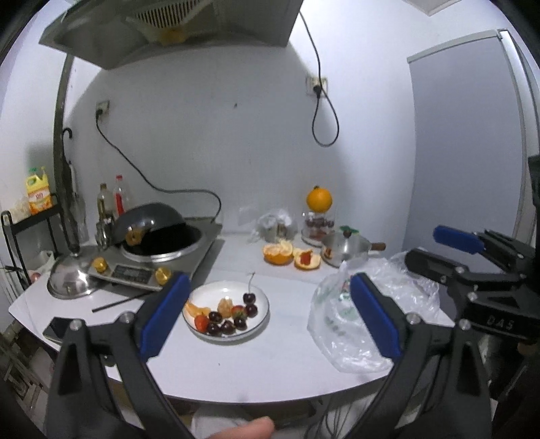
Measure the width of the whole orange near (319, 199) from the image. Answer in mm. Format: JSON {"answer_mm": 92}
the whole orange near (319, 199) or the plate near (209, 294) nearer to camera
Format: JSON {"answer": "plate"}
